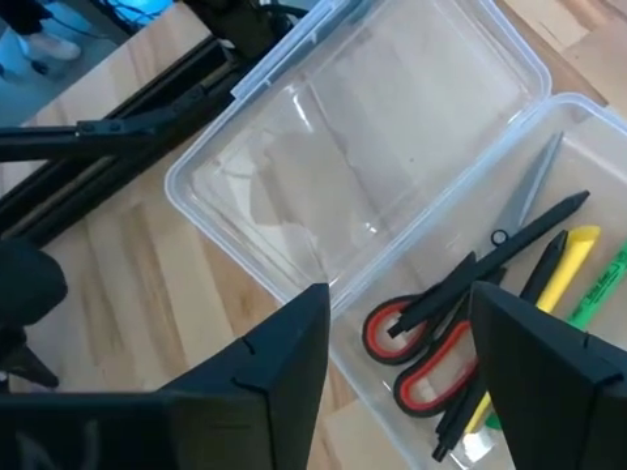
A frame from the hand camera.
Operator: To widen the gripper's gap from the yellow marker near [561, 266], is a move to the left or to the right needed?
Robot: Left.
Operator: From the gripper's fingertips, is the green marker near [606, 273] at most 0.4 m away in a straight line?
Robot: Yes.
Operator: in the photo, which way should the gripper shift sideways to get out of the way of the black pen near [515, 248]?
Robot: Left.
Operator: moving the gripper 0.06 m forward: do the fingertips end up past the yellow marker near [561, 266]?
Robot: No.
